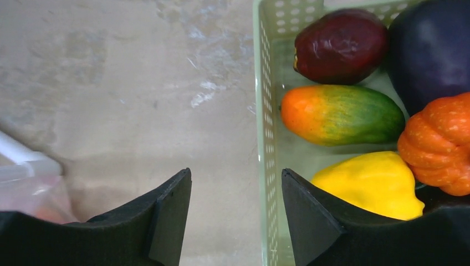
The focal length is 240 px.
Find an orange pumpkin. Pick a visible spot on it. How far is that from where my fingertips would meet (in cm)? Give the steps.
Where the fingertips would meet: at (236, 179), depth ≈ 14.8 cm
Orange pumpkin: at (434, 137), depth ≈ 17.4 cm
Forward = object depth - fingertip depth = 17.4 - 14.8 = 2.6 cm
Right of the fingertips ≈ 14.5 cm
Down from the fingertips ≈ -2.6 cm
Distance = sqrt(forward^2 + right^2 + down^2) = sqrt(2.6^2 + 14.5^2 + (-2.6)^2) = 15.0 cm
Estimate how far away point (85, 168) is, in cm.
34.3
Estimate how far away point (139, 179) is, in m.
0.32
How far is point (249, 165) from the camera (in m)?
0.29
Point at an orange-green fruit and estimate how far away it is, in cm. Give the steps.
Position in the image: (337, 114)
Edges: (280, 115), (403, 115)
Size in the image = 403 - 280 = 123 px
Actual size ≈ 11.5 cm
Distance = focal length * actual size / size in the image = 240 * 11.5 / 123 = 22.4 cm
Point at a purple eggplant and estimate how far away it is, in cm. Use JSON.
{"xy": [428, 60], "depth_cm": 20.0}
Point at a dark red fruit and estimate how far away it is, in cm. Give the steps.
Position in the image: (341, 44)
Edges: (294, 44), (387, 48)
Size in the image = sqrt((387 - 294)^2 + (48 - 44)^2) = 93 px
Actual size ≈ 8.4 cm
Distance = focal length * actual size / size in the image = 240 * 8.4 / 93 = 21.7 cm
